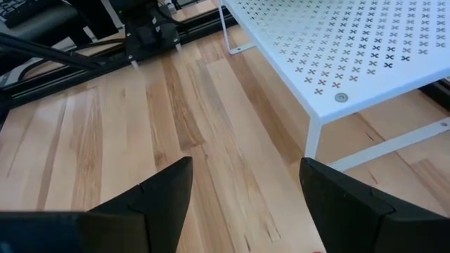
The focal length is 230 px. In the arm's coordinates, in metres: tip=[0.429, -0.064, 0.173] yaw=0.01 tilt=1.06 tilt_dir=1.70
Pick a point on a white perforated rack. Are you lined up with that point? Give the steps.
White perforated rack: pixel (354, 52)
Where the gripper would land if it went straight down: (271, 246)
Offset right in the image ≈ 0.099 m
Offset up in the image ≈ 0.129 m
Image right, in the arm's axes = (cos(yaw), sin(yaw)) = (cos(0.01), sin(0.01)) = (1.000, 0.010)
Image up, in the arm's axes = (-sin(yaw), cos(yaw)) = (-0.010, 1.000)
Move = offset right * image right + offset up * image up = 0.099 * (1.000, 0.010) + 0.129 * (-0.010, 1.000) = (0.098, 0.130) m
Goal = tip + move = (0.429, -0.064) + (0.098, 0.130) = (0.527, 0.066) m
Distance to move = sqrt(0.098^2 + 0.130^2) = 0.163 m
Lined up (within 0.02 m)? 0.163 >= 0.02, so no
